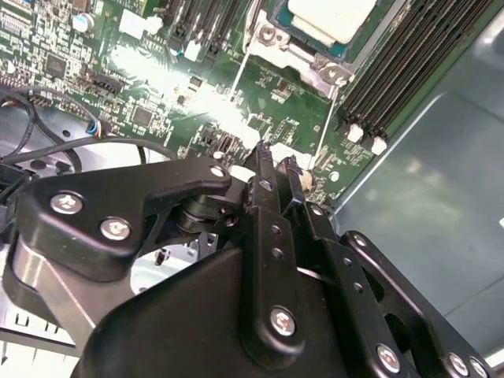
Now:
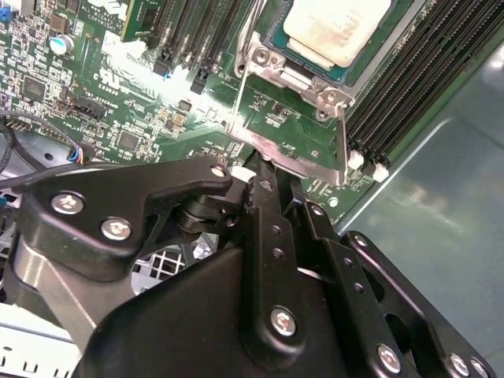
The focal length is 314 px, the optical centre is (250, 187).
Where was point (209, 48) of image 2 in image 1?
[219, 26]
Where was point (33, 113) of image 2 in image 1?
[54, 89]
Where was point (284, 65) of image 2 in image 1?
[289, 42]
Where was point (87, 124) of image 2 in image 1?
[104, 99]
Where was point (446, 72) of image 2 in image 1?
[440, 48]
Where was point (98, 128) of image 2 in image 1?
[114, 104]
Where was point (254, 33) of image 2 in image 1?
[261, 11]
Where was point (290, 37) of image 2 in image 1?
[294, 15]
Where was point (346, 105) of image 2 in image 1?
[346, 81]
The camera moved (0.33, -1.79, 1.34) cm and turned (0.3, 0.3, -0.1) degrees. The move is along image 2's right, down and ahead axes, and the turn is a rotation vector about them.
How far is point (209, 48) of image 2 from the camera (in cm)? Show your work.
Match in image 1: (219, 26)
Lens distortion: small
With the camera's turn undone = (219, 26) rotated by (-0.3, -0.3, 0.1) degrees = (218, 28)
Parallax in y = 28 − 48 = -20 px
Pixels from centre = 28 − 187 = -159 px
Depth = (focal length × move down − pixels from centre × move ahead) ÷ parallax = (314 × (-1.79) − (-159) × 1.34) ÷ (-20) = (-562.06 − (-213.06)) ÷ (-20) = -349 ÷ (-20) = 17.4 cm
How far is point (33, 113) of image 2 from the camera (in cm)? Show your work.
Match in image 1: (54, 89)
Lens distortion: small
With the camera's turn undone = (54, 89) rotated by (-0.3, -0.3, 0.1) degrees = (52, 90)
Parallax in y = 90 − 113 = -23 px
Pixels from centre = 90 − 187 = -97 px
Depth = (focal length × move down − pixels from centre × move ahead) ÷ parallax = (314 × (-1.79) − (-97) × 1.34) ÷ (-23) = (-562.06 − (-129.98)) ÷ (-23) = -432.08 ÷ (-23) = 18.8 cm
